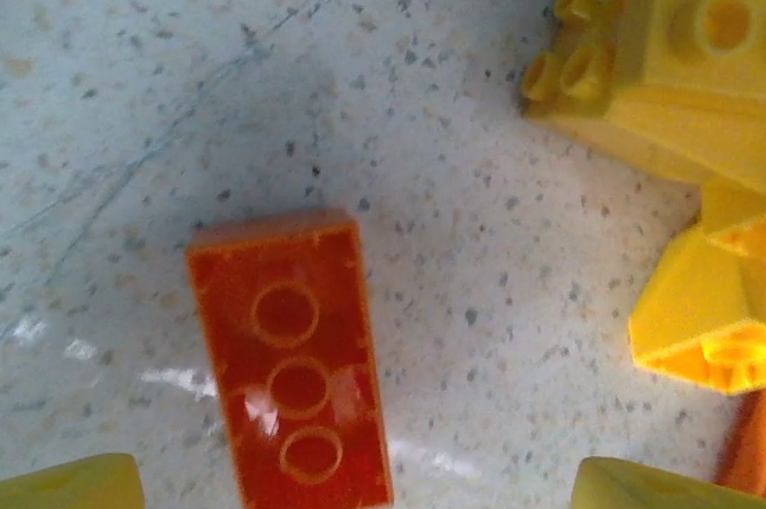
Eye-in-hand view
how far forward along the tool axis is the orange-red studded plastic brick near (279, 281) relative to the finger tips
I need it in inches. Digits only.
1.0
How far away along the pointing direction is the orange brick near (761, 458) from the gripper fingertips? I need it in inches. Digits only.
1.7
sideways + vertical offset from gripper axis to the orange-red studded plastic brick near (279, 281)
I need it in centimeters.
1.5 to the left / 2.7 up
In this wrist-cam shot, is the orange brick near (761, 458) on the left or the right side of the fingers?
right
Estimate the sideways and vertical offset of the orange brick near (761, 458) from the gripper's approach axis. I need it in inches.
4.3 to the right / 1.4 down
